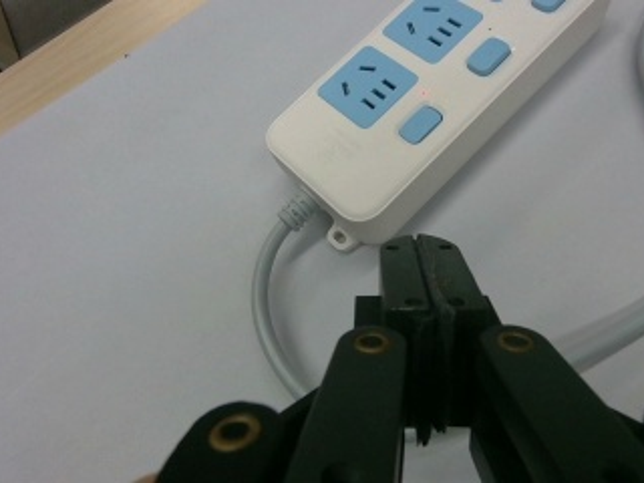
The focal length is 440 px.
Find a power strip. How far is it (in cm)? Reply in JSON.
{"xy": [427, 95], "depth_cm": 18.5}
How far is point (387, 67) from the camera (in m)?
0.195
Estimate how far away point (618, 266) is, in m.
0.175
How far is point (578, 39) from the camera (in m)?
0.200
